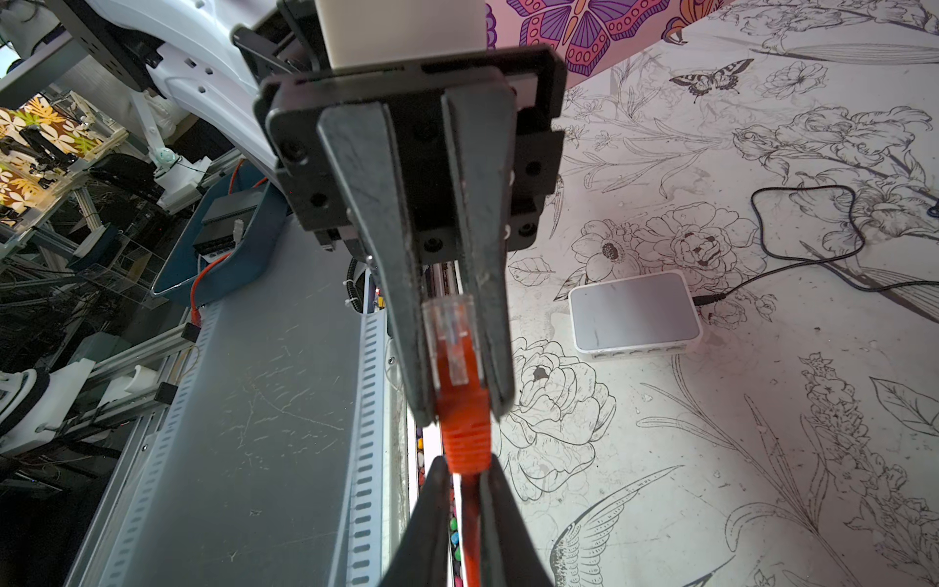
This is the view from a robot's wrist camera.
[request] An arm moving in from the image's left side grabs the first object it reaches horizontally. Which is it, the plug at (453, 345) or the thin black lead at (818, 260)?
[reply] the plug
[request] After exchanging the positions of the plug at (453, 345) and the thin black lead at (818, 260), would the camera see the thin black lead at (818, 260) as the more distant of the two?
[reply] no
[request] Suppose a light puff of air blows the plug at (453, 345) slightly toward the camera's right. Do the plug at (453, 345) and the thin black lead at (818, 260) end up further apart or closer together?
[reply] closer together
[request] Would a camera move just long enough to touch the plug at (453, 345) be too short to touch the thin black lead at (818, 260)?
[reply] yes
